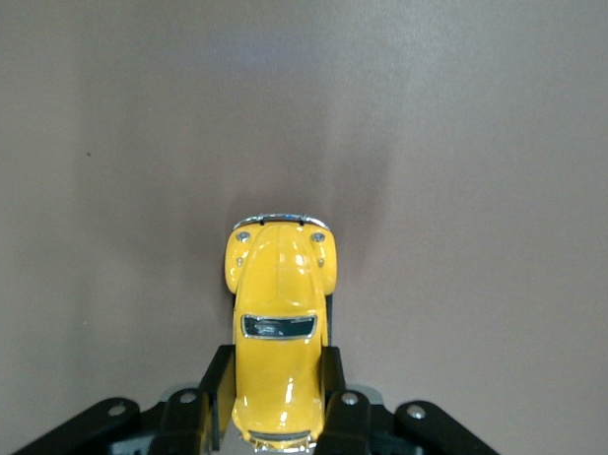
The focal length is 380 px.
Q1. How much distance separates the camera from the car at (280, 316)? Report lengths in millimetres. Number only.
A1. 137

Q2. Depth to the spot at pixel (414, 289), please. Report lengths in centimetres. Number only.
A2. 16.6

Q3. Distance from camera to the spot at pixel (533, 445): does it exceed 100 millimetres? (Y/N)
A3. Y

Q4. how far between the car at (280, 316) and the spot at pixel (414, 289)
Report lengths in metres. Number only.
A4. 0.064

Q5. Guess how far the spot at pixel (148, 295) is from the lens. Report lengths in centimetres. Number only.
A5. 16.5

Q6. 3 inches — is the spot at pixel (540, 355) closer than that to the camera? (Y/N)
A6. N

